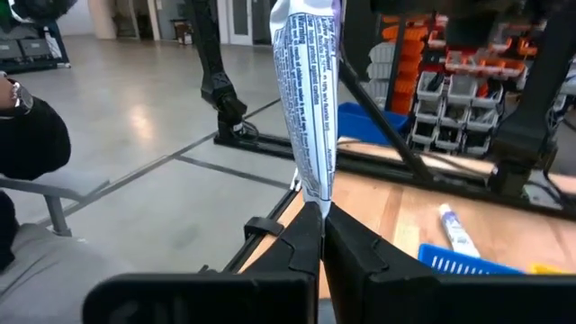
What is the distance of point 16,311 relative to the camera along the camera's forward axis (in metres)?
0.536

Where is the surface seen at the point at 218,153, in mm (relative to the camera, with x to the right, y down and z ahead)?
(-603, -88, 2472)

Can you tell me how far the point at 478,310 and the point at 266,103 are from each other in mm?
3623

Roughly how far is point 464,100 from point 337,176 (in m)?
1.719

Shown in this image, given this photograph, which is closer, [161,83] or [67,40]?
[161,83]

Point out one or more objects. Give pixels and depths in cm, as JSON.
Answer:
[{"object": "blue bin", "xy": [459, 261], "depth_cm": 34.5}]

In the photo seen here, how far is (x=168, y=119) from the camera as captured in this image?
10.381ft

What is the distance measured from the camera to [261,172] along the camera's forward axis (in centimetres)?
221.9

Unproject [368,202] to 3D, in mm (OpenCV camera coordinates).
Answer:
(143, 71, 528)

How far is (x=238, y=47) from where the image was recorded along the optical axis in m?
6.010

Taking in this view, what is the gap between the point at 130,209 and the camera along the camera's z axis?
70.75 inches

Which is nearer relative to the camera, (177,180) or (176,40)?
(177,180)

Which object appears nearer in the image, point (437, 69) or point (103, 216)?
point (103, 216)

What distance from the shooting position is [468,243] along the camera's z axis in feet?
1.395

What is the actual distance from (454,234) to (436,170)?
187 mm

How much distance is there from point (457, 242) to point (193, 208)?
5.385 feet

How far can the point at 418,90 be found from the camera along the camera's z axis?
6.845ft

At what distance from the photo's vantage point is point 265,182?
2099 mm
